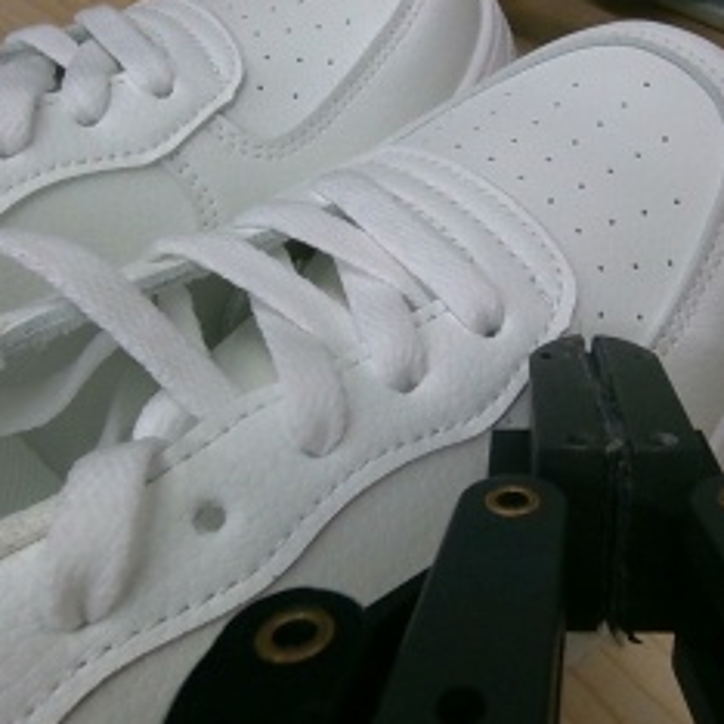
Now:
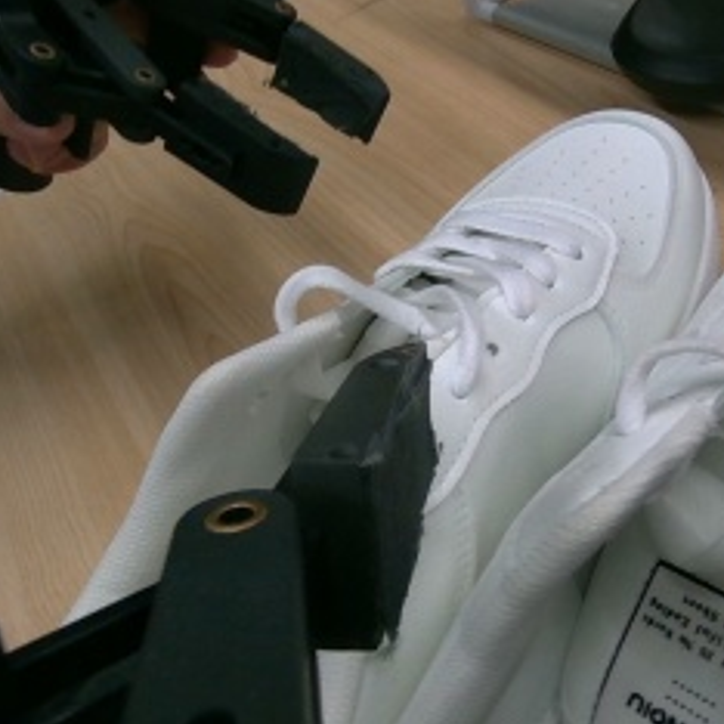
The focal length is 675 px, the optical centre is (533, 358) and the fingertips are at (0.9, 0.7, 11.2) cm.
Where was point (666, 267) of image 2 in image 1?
[326, 133]
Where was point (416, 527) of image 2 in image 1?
out of view
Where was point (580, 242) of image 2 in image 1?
[174, 76]
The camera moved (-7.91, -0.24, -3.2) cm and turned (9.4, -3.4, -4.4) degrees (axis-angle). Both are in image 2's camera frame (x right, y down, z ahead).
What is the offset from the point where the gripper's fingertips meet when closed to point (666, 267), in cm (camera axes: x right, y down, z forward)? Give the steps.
Same point in image 1: (326, 133)
Lens distortion: small
With the camera's turn undone = (326, 133) rotated by (-9.4, 3.4, 4.4) degrees = (389, 240)
Disparity in x = 389 - 666 = -277 px
Pixels from centre = 389 - 533 = -144 px
Depth = (focal length * move right - pixels from centre * move ahead) / disparity = (675 * (-7.91) - (-144) * (-3.2)) / (-277) = (-5339.25 - 460.8) / (-277) = -5800.05 / (-277) = 20.9 cm
Right of the camera = (x - centre x) * depth / focal length = (666 - 533) * 20.9 / 675 = 4.1 cm
Down from the camera = (y - centre y) * depth / focal length = (267 - 358) * 20.9 / 675 = -2.8 cm
From the fingertips = (right, down, depth) - fingertips = (4.1, -2.8, 20.9) - (0.9, 0.7, 11.2) = (3.2, -3.5, 9.7) cm
Between the fingers? no
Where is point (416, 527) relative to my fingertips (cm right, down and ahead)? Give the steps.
Same point in image 1: out of view, so can't triangulate
Depth ~ 9.1 cm
Right of the camera = (x - centre x) * depth / focal length = (416 - 533) * 9.1 / 675 = -1.6 cm
Down from the camera = (y - centre y) * depth / focal length = (527 - 358) * 9.1 / 675 = 2.3 cm
From the fingertips = (right, down, depth) - fingertips = (-1.6, 2.3, 9.1) - (0.9, 0.7, 11.2) = (-2.5, 1.6, -2.1) cm
Between the fingers? maybe
